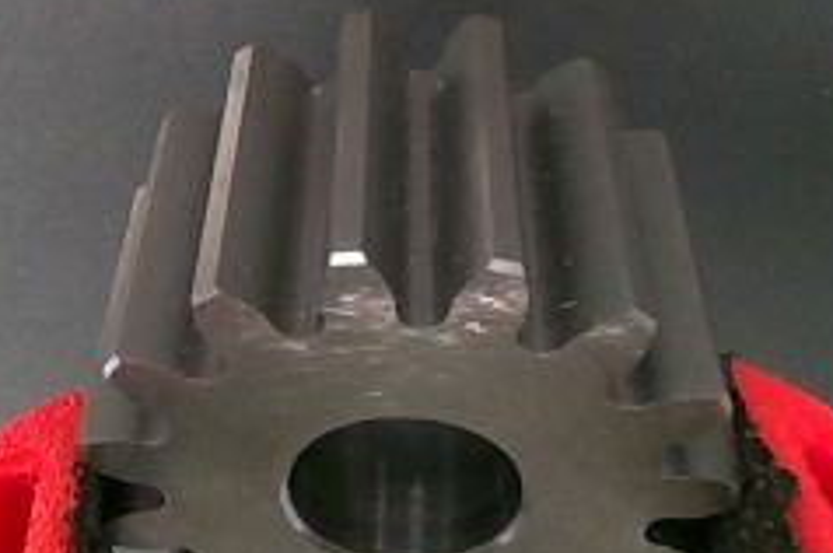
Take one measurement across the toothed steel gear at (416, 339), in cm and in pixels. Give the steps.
Actual size ~ 3.7 cm
Endpoints: (106, 339), (708, 339)
Size in pixels = 708 - 106 = 602 px
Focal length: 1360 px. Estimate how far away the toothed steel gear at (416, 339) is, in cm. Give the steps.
Depth = focal length * actual size / size in pixels = 1360 * 3.7 / 602 = 8.4 cm
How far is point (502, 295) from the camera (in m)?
0.08
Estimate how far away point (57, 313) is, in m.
0.19
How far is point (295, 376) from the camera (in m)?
0.08
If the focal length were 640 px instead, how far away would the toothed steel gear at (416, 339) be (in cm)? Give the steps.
Depth = focal length * actual size / size in pixels = 640 * 3.7 / 602 = 3.9 cm
